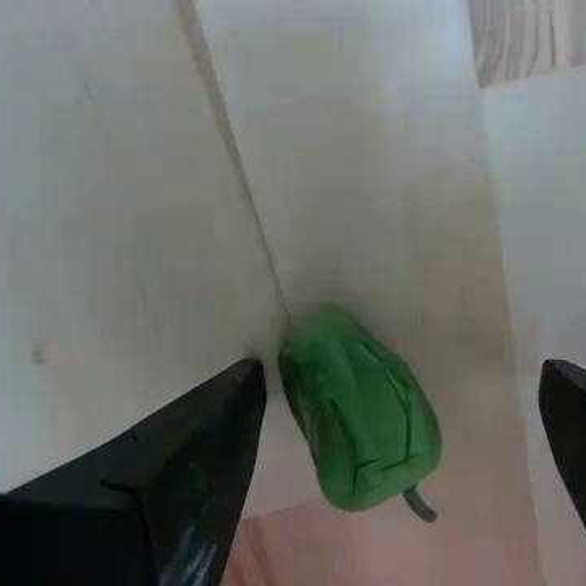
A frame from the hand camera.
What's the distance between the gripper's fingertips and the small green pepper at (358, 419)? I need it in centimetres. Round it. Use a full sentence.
The small green pepper at (358, 419) lies roughly 2 centimetres from the fingertips.
